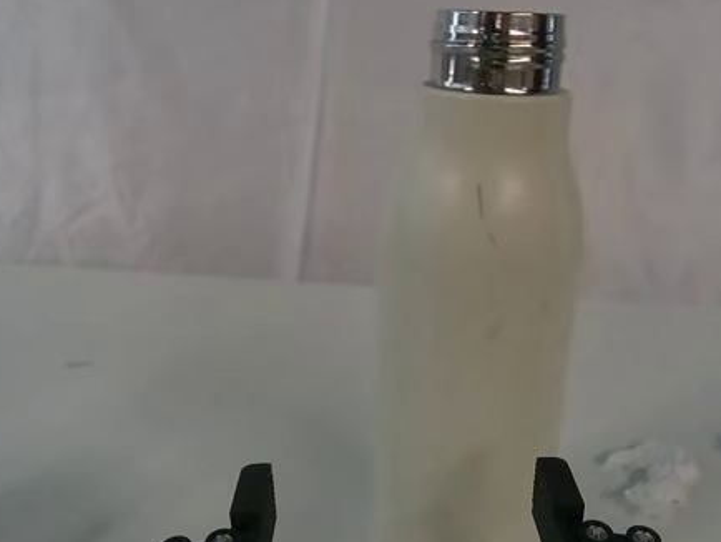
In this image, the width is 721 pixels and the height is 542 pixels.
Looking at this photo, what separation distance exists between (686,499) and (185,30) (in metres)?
0.515

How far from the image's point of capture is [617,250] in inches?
23.25

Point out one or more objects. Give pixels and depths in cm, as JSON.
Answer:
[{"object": "thermos", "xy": [492, 311], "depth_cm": 18.8}]

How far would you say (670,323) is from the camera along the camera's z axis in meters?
0.509

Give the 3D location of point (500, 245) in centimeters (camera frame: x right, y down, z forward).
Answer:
(3.9, -0.7, 18.2)

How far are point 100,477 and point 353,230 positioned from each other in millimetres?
340

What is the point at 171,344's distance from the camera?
470 mm

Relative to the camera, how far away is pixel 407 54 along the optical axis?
55.3 centimetres

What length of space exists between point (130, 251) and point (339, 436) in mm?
379

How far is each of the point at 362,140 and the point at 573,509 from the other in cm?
46.6

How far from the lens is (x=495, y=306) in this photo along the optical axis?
18.8 cm

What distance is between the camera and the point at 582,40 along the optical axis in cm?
53.2

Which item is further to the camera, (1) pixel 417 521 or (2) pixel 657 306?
(2) pixel 657 306

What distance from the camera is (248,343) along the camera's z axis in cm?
47.4

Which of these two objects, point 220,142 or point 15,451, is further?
point 220,142

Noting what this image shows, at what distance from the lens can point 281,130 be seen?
1.932 feet

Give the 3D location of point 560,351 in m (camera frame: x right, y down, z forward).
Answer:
(0.063, 0.026, 0.205)

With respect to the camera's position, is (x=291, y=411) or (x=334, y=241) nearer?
(x=291, y=411)
